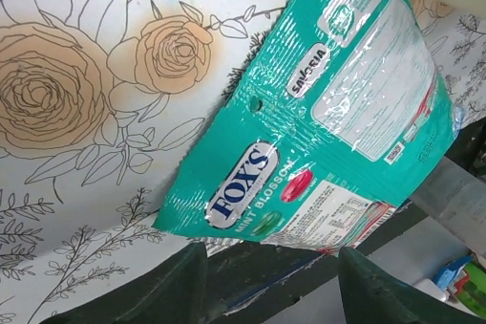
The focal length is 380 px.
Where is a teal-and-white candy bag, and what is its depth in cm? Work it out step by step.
Location: (335, 123)
Opposite edges: (257, 241), (411, 10)
Size in the image = √((411 - 257)² + (241 - 10)²) = 278 px
Real size ≈ 12.2 cm
Depth = focal length × real size / size in the image = 380 × 12.2 / 278 = 16.7 cm
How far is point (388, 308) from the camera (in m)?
0.084
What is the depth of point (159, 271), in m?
0.108
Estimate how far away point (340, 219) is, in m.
0.213
